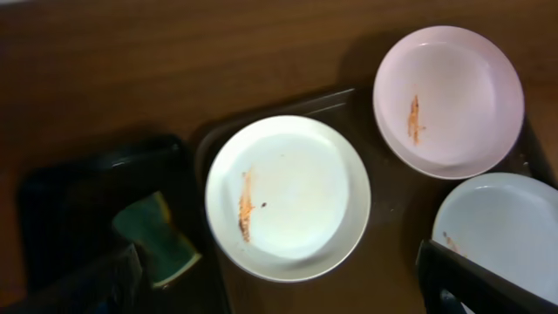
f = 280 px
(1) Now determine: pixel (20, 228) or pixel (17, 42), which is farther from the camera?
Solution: That would be pixel (17, 42).
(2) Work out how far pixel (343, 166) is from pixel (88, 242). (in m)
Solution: 0.315m or so.
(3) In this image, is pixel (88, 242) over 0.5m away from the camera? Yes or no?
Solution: No.
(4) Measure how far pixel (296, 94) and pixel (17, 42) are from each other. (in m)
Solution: Roughly 0.392m in a straight line.
